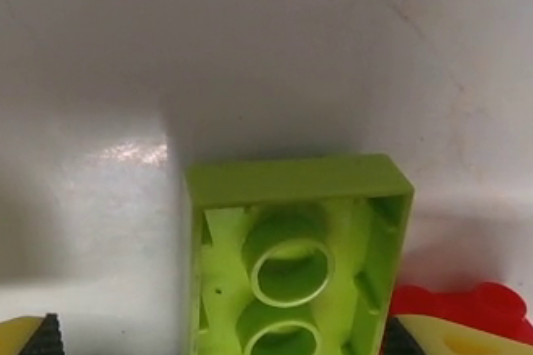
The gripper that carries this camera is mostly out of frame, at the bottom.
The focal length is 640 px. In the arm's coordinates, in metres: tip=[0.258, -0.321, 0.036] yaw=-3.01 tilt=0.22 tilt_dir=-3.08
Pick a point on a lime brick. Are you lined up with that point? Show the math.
Lime brick: pixel (290, 323)
Spot straight below the gripper: (211, 314)
Gap right in the picture ≈ 0.012 m
Gap up in the picture ≈ -0.003 m
Picture right, in the arm's axes = (cos(yaw), sin(yaw)) = (cos(-3.01), sin(-3.01)) = (-0.991, -0.131)
Picture up, in the arm's axes = (-sin(yaw), cos(yaw)) = (0.131, -0.991)
Move = gap right · picture right + gap up · picture up = 0.012 · (-0.991, -0.131) + (-0.003) · (0.131, -0.991) = (-0.012, 0.001) m
New position = tip + move = (0.258, -0.321) + (-0.012, 0.001) = (0.246, -0.320) m
Distance to move = √((-0.012)² + 0.001²) = 0.012 m
Lined up (within 0.02 m)? 0.012 < 0.02, so yes
